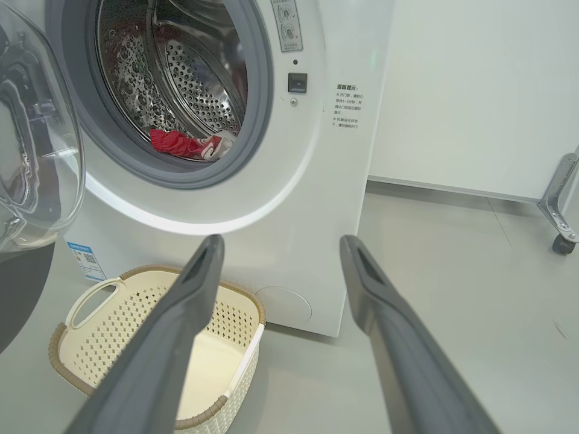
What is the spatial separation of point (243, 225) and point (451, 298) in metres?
0.521

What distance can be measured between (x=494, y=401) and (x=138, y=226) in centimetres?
66.8

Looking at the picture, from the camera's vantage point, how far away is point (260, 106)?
36.4 centimetres

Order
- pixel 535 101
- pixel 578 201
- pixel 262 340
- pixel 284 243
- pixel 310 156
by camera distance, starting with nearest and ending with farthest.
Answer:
pixel 310 156 → pixel 284 243 → pixel 262 340 → pixel 535 101 → pixel 578 201

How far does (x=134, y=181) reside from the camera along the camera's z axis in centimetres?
46.7

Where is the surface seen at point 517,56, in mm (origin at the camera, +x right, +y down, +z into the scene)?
(565, -399, 779)

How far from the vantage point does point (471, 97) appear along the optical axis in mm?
845

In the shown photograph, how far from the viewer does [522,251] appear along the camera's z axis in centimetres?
82.6

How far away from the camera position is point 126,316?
500 mm

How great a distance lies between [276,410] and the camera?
17.77 inches

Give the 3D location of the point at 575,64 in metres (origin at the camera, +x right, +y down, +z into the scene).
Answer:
(0.701, -0.373, 0.759)

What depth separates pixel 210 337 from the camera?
537mm

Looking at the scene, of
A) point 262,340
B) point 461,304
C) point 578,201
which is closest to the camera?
point 262,340

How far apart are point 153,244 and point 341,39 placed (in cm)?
42.0

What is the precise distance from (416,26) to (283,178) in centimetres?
67.3

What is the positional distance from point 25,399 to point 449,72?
117.5cm

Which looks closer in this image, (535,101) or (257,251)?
(257,251)

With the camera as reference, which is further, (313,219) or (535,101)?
(535,101)

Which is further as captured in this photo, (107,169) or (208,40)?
(208,40)

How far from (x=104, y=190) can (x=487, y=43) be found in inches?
37.08

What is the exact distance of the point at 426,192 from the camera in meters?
1.122

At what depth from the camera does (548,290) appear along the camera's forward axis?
69.9 cm

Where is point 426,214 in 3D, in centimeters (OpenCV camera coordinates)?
(43.8, -0.5, 98.5)
